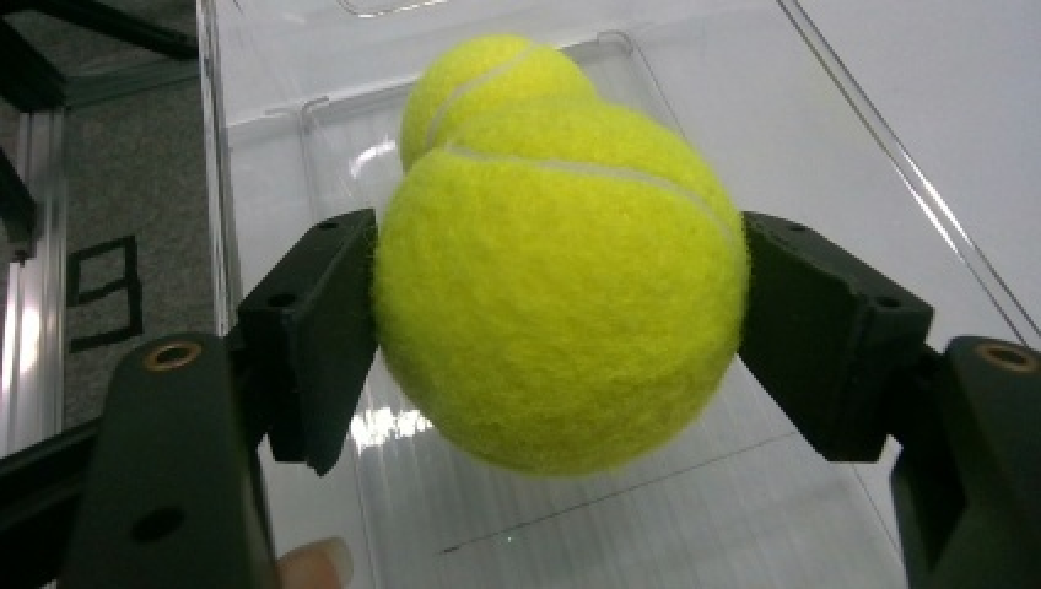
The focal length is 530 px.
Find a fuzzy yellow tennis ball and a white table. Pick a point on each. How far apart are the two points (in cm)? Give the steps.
Fuzzy yellow tennis ball: at (558, 288), depth ≈ 8.0 cm
White table: at (934, 84), depth ≈ 22.7 cm
Offset across the image ≈ 19.4 cm
Depth offset = 22.7 − 8.0 = 14.7 cm
Straight-line distance = √(offset across the image² + depth offset²) = √(19.4² + 14.7²) = 24.3 cm
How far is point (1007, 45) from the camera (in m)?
0.23
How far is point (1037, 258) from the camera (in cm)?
19.4
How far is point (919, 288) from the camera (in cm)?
19.0
